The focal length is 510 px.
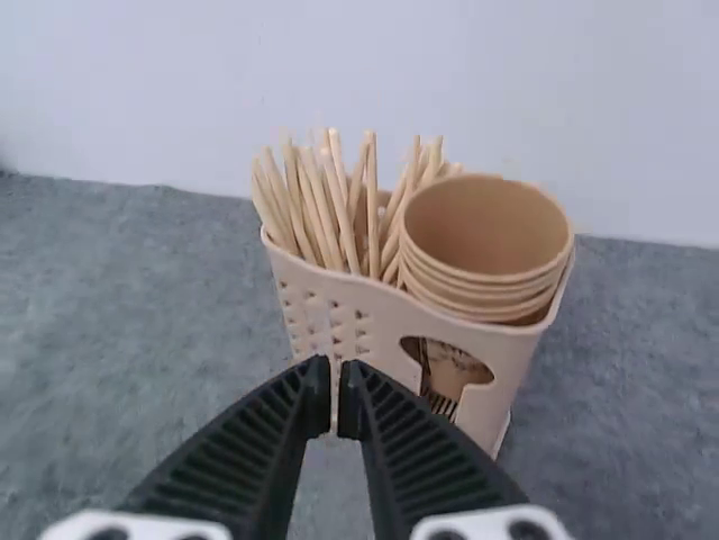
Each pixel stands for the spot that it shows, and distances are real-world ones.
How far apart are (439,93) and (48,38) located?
369 millimetres

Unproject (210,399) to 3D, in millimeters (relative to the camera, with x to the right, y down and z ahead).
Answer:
(-111, 90, 353)

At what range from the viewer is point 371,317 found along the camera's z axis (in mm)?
257

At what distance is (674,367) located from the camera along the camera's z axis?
1.220 ft

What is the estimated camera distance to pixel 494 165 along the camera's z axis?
48.7 cm

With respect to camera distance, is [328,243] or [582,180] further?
[582,180]

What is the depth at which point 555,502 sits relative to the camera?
30.7 cm

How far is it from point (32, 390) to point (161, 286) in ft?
0.384

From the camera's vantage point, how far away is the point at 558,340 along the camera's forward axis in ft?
1.273

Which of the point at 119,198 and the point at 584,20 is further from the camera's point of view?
the point at 119,198

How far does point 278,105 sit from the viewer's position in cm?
48.1

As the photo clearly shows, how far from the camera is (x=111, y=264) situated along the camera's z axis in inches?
17.35

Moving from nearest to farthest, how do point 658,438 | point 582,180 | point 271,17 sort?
point 658,438
point 271,17
point 582,180

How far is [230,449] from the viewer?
0.093 m

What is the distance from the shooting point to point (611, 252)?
454 mm

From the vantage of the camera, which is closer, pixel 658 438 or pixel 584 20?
pixel 658 438

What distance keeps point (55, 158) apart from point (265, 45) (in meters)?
0.306

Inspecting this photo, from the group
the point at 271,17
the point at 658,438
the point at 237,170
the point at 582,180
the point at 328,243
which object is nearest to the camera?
the point at 328,243

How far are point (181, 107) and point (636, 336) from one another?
458 mm

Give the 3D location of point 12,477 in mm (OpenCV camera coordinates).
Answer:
(-224, 130, 315)

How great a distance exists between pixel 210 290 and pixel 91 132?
263mm

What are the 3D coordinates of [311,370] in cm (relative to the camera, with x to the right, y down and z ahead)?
(-1.4, 2.4, 12.0)

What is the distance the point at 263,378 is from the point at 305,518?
0.332ft
